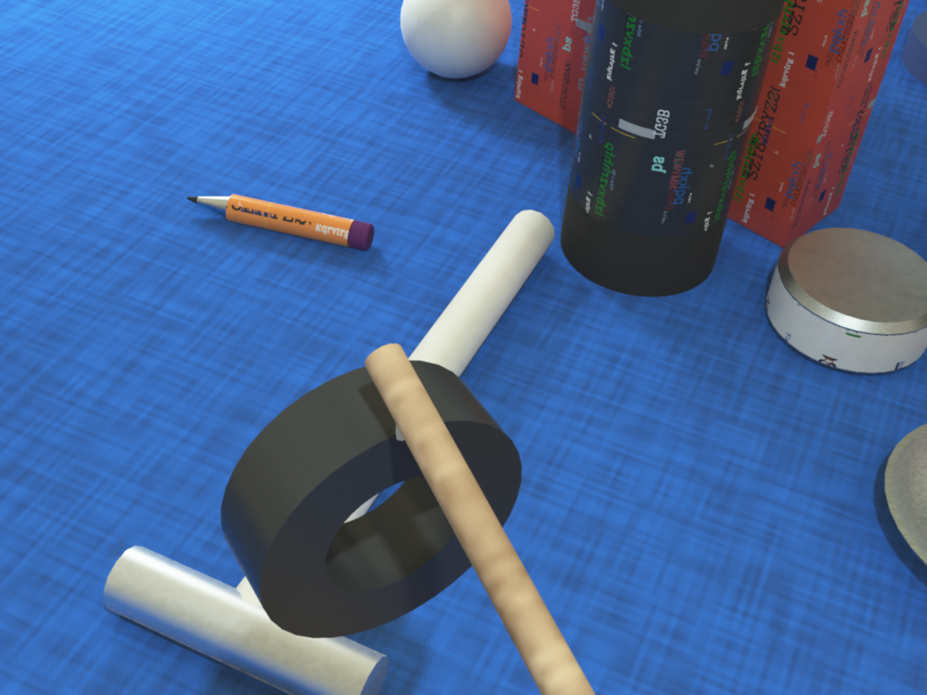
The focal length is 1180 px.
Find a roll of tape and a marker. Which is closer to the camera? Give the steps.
Roll of tape: pixel (331, 480), depth ~ 21.6 cm
Marker: pixel (290, 220), depth ~ 64.6 cm
Comparison: 21.6 < 64.6
Answer: roll of tape
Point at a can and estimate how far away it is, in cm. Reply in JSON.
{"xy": [850, 300], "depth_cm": 58.9}
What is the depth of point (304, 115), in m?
0.747
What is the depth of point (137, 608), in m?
0.451
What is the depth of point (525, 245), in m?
0.624
